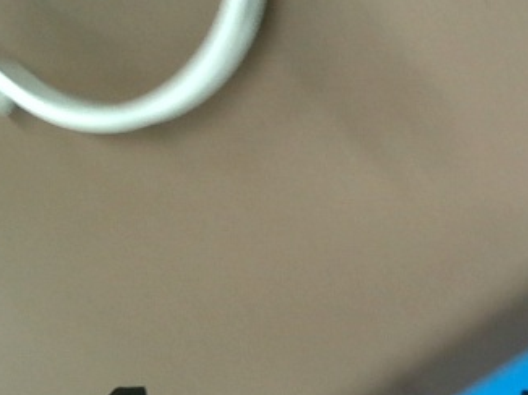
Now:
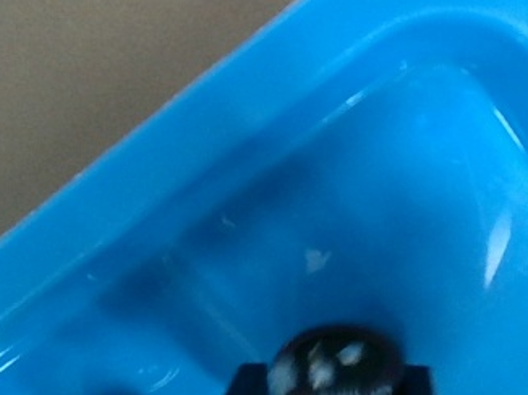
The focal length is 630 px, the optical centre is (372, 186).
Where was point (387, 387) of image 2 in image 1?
moved
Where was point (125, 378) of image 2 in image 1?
out of view
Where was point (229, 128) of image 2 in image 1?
out of view
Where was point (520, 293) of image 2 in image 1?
out of view
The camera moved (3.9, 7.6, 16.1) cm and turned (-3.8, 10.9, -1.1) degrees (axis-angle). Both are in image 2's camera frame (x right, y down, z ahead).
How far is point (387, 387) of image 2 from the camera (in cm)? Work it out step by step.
In image 1: it moved, so can't triangulate
Depth ~ 13.4 cm
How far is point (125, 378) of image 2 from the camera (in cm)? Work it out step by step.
In image 1: out of view, so can't triangulate
Depth ~ 16.5 cm
